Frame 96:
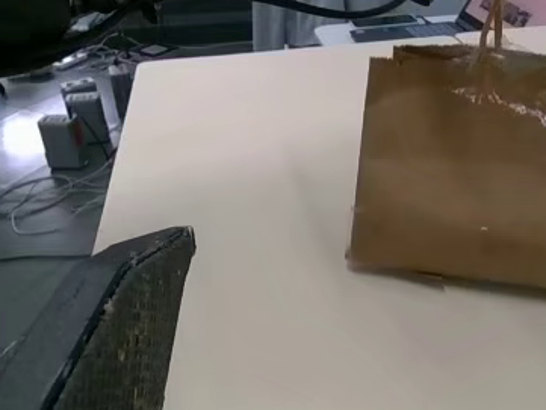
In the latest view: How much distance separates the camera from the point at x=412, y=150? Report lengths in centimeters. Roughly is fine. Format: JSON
{"result_cm": 33}
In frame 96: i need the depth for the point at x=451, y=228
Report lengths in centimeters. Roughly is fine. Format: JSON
{"result_cm": 33}
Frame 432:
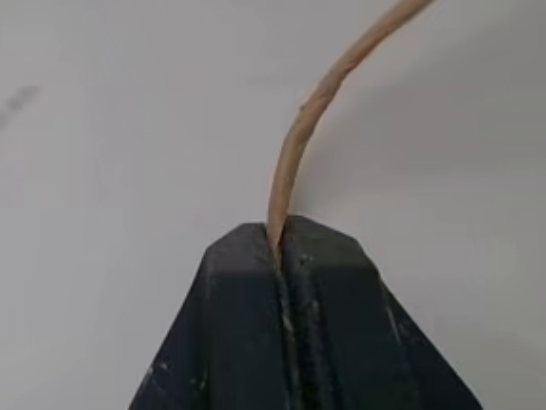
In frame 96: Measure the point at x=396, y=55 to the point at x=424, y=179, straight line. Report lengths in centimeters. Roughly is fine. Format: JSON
{"result_cm": 7}
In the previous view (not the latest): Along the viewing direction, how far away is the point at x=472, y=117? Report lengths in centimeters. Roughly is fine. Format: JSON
{"result_cm": 32}
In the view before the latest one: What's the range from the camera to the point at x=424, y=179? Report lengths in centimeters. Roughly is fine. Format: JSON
{"result_cm": 33}
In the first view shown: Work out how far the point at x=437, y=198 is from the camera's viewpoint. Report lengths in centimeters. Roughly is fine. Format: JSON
{"result_cm": 33}
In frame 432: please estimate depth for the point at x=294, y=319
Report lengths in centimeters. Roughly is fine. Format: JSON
{"result_cm": 7}
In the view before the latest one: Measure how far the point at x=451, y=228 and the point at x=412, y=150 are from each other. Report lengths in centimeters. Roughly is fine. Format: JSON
{"result_cm": 5}
